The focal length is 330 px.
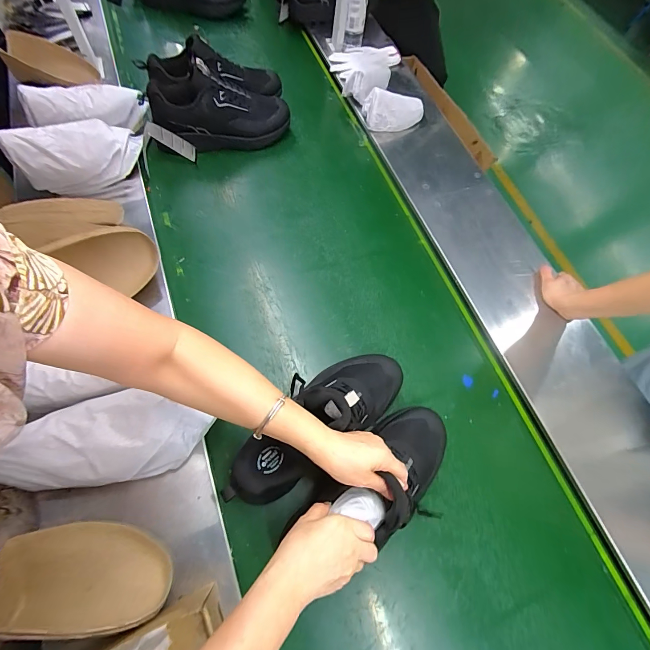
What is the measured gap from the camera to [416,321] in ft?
2.244

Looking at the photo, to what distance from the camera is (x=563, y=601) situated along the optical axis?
0.502 meters

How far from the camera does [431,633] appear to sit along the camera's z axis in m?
0.488

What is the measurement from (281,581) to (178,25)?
1368mm

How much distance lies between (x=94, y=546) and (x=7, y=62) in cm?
100.5

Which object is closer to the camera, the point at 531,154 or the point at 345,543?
the point at 345,543

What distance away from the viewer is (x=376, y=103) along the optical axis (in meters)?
0.811

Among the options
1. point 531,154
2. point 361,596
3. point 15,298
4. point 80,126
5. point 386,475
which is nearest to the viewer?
point 15,298

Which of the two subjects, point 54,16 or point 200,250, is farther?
point 54,16

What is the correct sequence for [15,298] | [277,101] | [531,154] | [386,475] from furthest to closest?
[531,154]
[277,101]
[386,475]
[15,298]

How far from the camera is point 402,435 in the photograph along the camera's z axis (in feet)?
1.705

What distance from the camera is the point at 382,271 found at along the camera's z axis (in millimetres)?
724

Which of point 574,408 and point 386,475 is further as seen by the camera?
point 574,408

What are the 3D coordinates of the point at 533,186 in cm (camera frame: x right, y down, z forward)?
(134.5, -89.4, 211.5)

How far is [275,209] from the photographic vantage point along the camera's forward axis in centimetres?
76.1

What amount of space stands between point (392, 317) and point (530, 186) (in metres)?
2.061

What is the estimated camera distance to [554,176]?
2038 mm

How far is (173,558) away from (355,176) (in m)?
0.844

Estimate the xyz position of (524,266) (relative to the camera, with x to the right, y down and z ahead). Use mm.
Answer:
(443, -130, 729)

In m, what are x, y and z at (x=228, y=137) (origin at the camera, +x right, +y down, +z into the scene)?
(-0.228, -0.443, 0.775)

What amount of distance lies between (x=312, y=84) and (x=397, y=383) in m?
0.934

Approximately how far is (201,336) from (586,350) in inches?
29.29

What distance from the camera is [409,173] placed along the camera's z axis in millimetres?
838
